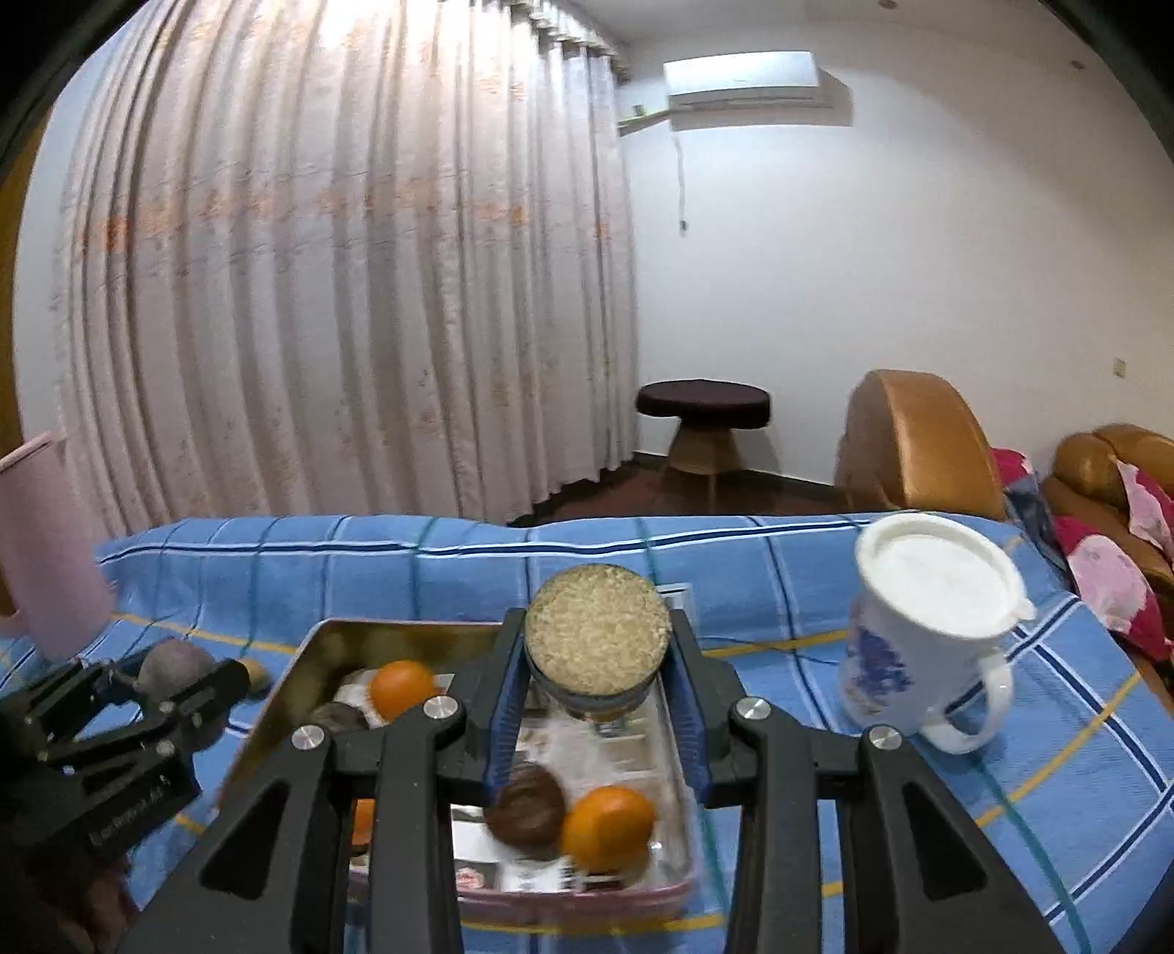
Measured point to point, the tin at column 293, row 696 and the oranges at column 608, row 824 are 178mm apart.
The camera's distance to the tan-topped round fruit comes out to 99mm.
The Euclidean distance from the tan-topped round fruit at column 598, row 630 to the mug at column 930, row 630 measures 149mm.
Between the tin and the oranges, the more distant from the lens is the tin.
